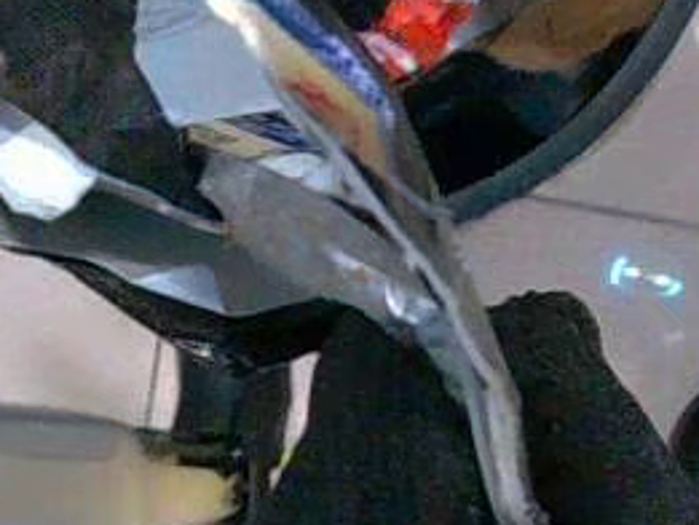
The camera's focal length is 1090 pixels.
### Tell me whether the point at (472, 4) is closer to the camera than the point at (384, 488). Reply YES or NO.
NO

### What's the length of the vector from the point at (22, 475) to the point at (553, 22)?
about 29.6 centimetres

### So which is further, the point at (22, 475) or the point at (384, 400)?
the point at (22, 475)

